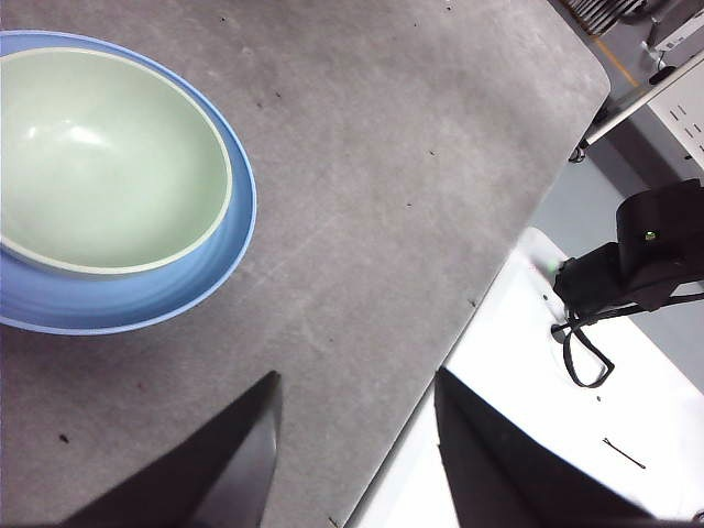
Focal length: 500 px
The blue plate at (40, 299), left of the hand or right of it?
left
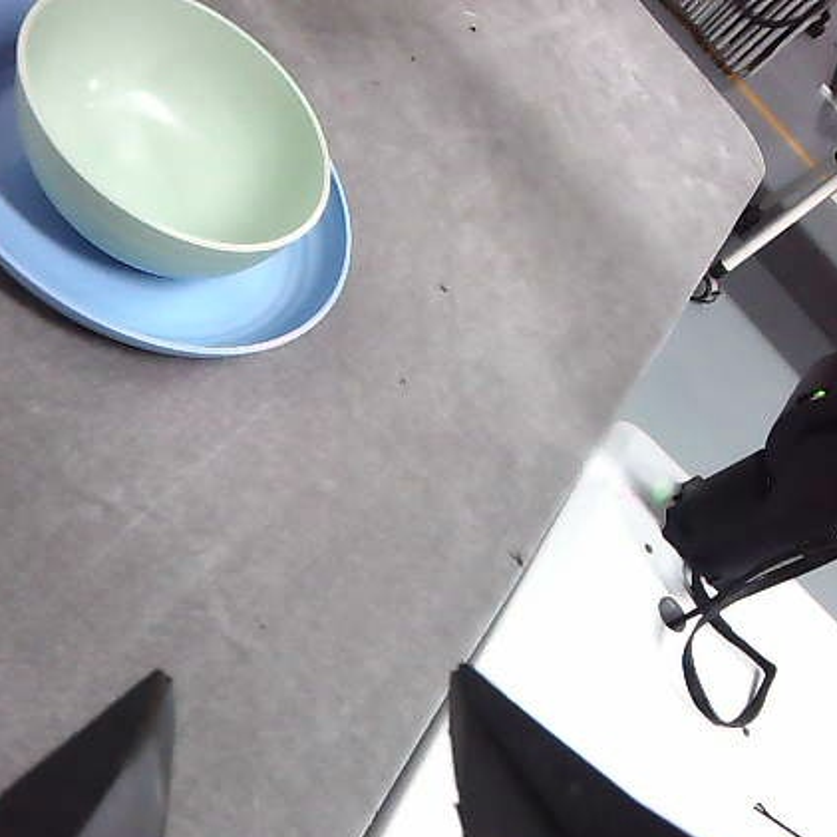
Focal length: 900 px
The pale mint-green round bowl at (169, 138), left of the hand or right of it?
left
